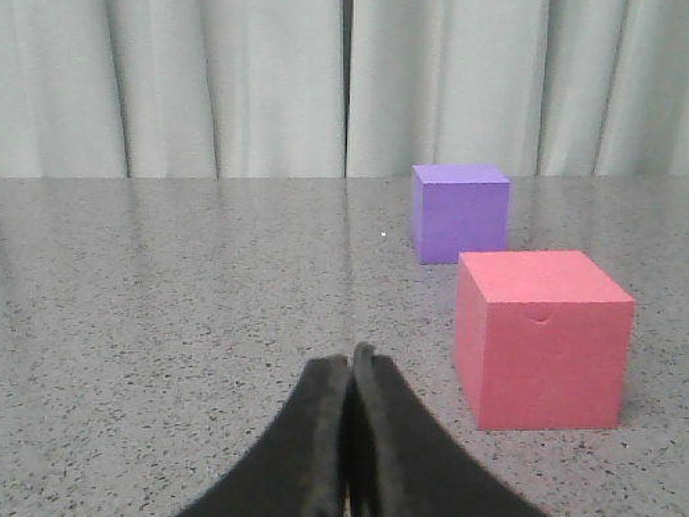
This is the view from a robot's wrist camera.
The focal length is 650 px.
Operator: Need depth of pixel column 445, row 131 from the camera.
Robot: 70.8 cm.
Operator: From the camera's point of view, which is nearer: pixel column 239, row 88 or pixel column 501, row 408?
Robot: Pixel column 501, row 408.
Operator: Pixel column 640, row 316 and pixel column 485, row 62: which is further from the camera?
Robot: Pixel column 485, row 62.
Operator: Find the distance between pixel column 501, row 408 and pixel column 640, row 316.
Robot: 15.6 cm.
